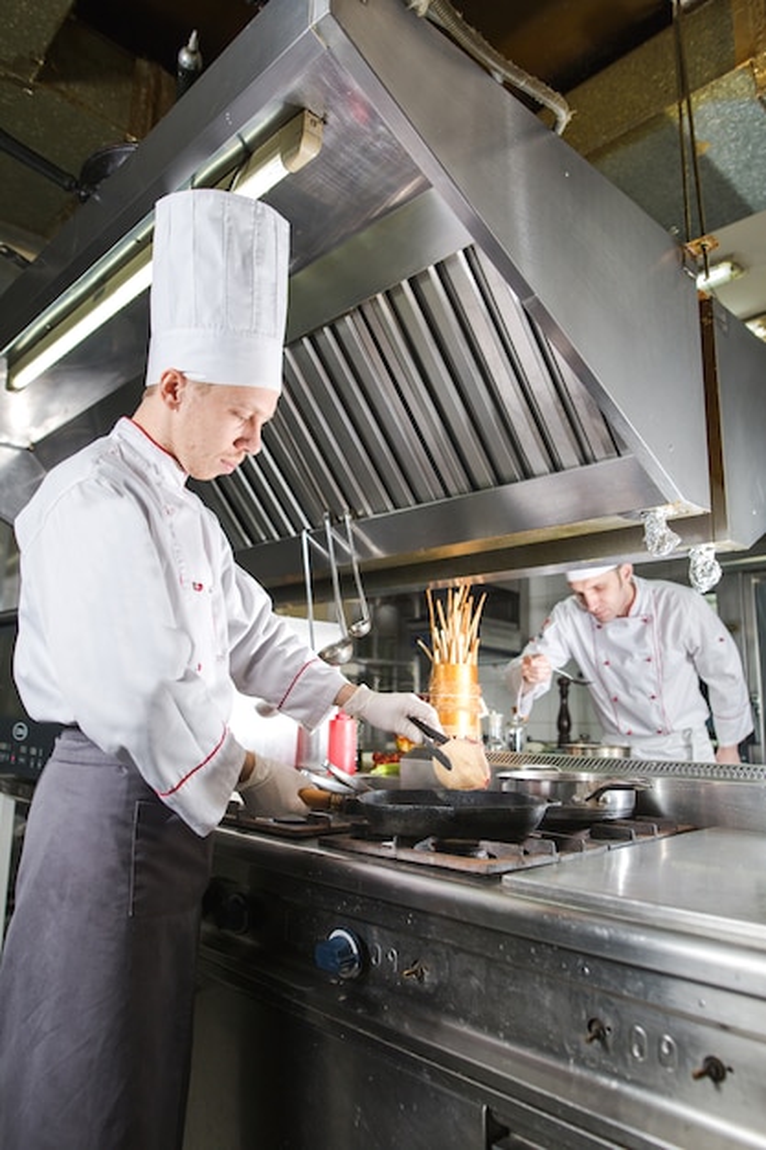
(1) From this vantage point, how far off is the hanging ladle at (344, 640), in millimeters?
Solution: 2102 mm
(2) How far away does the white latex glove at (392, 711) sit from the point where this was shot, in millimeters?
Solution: 1787 mm
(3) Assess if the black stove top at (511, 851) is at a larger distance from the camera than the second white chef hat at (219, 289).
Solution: Nope
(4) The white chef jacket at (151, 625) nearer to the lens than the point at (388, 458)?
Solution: Yep
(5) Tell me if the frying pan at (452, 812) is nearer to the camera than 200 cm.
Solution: Yep
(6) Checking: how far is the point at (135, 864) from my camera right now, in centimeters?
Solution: 130.6 cm
